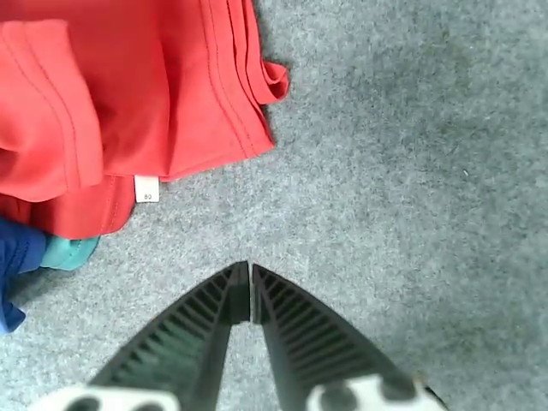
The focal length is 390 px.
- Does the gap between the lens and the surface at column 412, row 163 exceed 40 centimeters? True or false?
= false
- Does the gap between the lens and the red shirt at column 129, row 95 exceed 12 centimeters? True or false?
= true
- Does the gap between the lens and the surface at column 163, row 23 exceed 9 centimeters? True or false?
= true
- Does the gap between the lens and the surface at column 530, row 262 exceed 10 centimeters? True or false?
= true
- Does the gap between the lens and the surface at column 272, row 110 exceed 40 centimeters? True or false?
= false
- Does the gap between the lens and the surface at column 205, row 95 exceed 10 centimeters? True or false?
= true
